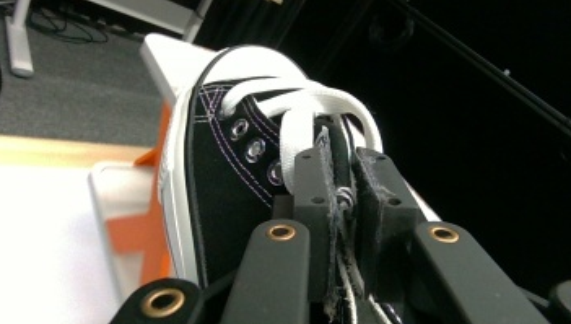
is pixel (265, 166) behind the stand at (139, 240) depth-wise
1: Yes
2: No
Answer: 2: No
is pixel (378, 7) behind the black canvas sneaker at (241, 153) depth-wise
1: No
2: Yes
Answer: 2: Yes
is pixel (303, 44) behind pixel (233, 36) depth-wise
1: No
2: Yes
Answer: 1: No
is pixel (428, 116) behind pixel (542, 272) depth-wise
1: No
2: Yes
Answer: 2: Yes
